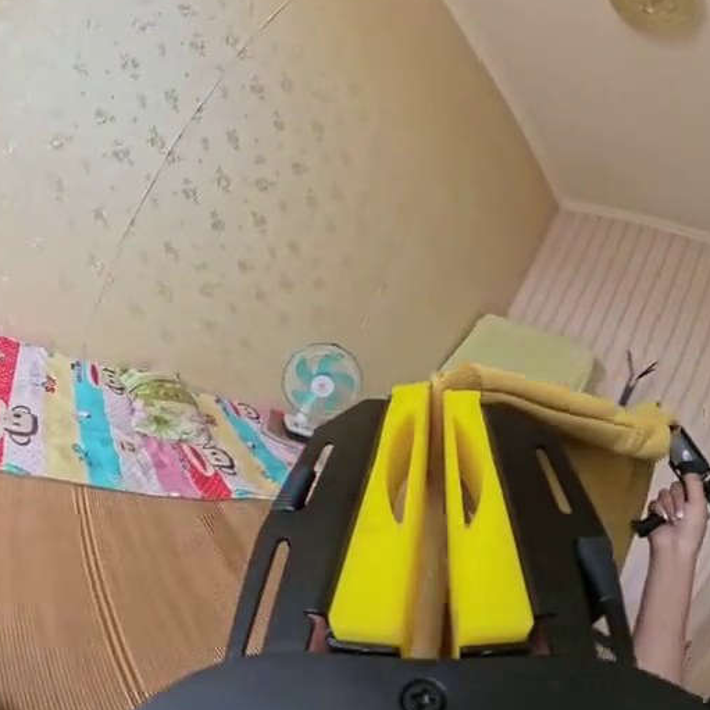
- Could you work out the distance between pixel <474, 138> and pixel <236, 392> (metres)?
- Approximately 1.882 m
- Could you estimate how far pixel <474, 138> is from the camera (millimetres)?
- Approximately 2040 mm
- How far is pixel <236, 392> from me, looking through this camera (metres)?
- Approximately 1.797 m
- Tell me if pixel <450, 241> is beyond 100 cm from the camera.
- Yes
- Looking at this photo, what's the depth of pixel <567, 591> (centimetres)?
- Approximately 5.5 cm
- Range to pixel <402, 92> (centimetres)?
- Approximately 167.9 cm
